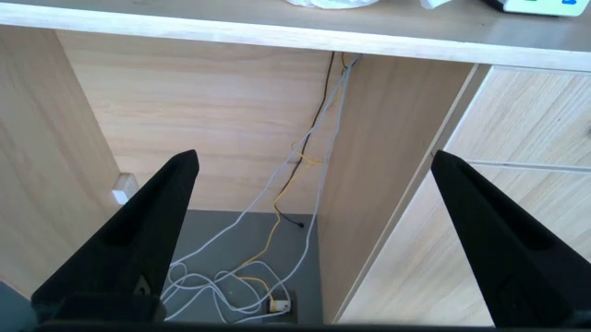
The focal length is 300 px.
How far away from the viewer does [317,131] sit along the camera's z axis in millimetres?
969

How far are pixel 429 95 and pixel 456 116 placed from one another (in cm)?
8.9

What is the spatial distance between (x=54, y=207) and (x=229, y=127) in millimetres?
518

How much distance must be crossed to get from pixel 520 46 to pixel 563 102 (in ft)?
0.300

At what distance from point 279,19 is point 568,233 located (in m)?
0.555

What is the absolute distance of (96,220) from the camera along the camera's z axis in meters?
1.008

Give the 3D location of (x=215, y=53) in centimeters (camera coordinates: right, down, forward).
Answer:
(-21.2, -31.7, 81.6)

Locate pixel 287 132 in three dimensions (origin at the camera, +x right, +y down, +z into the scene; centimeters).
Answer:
(-2.6, -13.1, 100.3)

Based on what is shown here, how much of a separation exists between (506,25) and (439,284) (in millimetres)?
523

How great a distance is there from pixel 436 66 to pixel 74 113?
0.929m

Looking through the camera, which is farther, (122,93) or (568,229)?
(122,93)

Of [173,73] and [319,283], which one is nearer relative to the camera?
[173,73]

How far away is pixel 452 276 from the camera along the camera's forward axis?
2.014 feet

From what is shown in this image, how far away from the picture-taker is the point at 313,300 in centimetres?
110.0

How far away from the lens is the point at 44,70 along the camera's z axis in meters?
0.754

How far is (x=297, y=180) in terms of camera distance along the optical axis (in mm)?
1162

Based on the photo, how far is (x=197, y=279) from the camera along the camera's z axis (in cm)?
111.8

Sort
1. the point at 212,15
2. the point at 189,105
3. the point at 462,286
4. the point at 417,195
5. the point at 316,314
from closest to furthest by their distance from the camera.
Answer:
the point at 212,15, the point at 417,195, the point at 462,286, the point at 189,105, the point at 316,314

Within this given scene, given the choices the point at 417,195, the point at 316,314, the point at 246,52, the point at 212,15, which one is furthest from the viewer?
the point at 316,314

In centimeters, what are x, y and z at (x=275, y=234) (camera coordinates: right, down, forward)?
(-8.0, 24.9, 124.3)

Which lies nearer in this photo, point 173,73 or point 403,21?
point 403,21

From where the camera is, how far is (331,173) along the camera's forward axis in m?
1.025

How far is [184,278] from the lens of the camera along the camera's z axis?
1118 millimetres
